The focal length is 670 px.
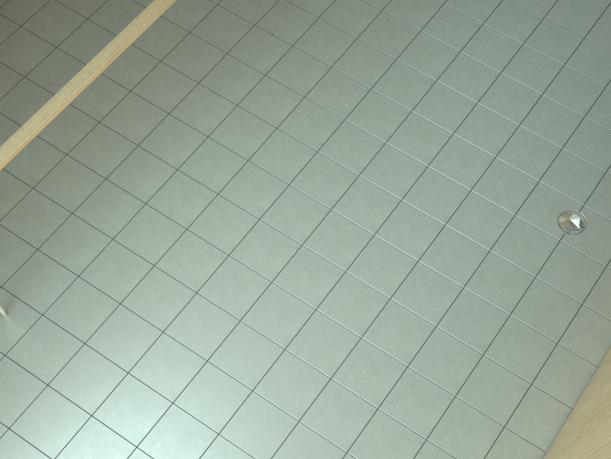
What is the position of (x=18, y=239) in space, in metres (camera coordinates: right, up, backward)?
(-1.76, -0.06, -4.30)

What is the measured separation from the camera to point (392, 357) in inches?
154

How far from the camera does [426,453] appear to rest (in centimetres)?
357

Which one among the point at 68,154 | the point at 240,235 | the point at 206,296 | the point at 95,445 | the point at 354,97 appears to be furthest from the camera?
the point at 354,97

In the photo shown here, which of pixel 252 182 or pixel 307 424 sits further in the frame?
pixel 252 182

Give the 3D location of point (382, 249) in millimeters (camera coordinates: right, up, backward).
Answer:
(476, -126, -4359)

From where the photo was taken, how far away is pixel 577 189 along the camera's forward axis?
4.70 meters

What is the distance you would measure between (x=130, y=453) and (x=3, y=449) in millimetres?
694

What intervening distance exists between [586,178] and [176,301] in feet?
9.08

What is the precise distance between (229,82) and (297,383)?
7.39 feet

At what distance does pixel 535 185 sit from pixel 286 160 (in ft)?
5.30

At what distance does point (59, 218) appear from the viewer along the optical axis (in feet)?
14.4

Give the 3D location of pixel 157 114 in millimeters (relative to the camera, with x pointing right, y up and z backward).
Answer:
(-983, 710, -4919)

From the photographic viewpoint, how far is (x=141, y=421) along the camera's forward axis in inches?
142

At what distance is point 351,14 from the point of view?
5.52 meters

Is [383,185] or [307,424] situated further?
[383,185]

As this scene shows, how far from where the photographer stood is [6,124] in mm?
4815

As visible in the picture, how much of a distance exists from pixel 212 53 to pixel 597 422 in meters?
3.62

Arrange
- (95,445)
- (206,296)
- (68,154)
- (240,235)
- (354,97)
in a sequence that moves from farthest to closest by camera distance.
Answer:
1. (354,97)
2. (68,154)
3. (240,235)
4. (206,296)
5. (95,445)

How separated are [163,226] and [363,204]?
126 cm

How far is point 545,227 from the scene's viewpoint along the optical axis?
4.50 metres

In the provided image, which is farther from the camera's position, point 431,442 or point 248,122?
point 248,122

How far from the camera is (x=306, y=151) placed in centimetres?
479
